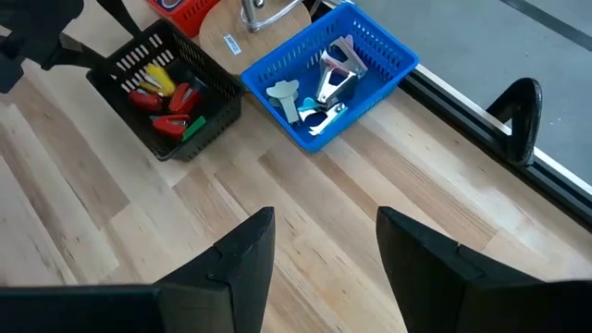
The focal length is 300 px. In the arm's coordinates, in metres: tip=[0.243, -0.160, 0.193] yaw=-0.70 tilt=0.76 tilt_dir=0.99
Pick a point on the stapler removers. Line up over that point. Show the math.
Stapler removers: at (329, 79)
Going straight down, the gripper lands at: (335, 263)
Offset right in the picture: about 0.002 m
Offset up in the picture: about 0.201 m
Picture right, in the arm's axes = (cos(yaw), sin(yaw)) = (cos(-0.70), sin(-0.70)) = (0.765, -0.644)
Picture up, in the arm's axes = (-sin(yaw), cos(yaw)) = (0.644, 0.765)
Move = offset right * picture right + offset up * picture up = 0.002 * (0.765, -0.644) + 0.201 * (0.644, 0.765) = (0.131, 0.152) m
Target = tip + move = (0.243, -0.160) + (0.131, 0.152) = (0.374, -0.008) m
Length of the move = sqrt(0.131^2 + 0.152^2) = 0.201 m
Lined up already (within 0.02 m)? 0.201 >= 0.02, so no
